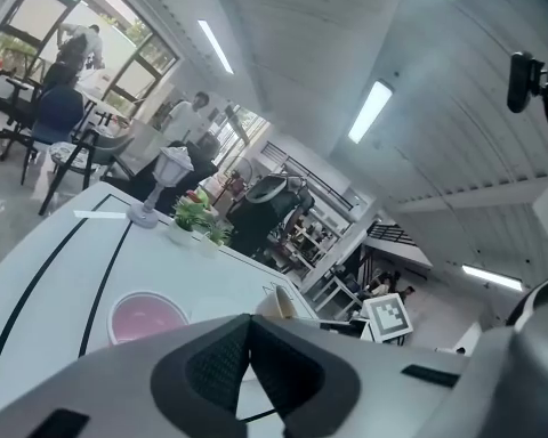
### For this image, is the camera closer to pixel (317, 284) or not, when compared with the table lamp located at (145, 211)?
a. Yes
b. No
b

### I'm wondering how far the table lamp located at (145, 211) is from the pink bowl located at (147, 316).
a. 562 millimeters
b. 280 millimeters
b

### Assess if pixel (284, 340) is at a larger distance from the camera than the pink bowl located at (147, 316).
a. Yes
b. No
b

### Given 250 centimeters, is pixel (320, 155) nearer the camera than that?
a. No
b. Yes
a

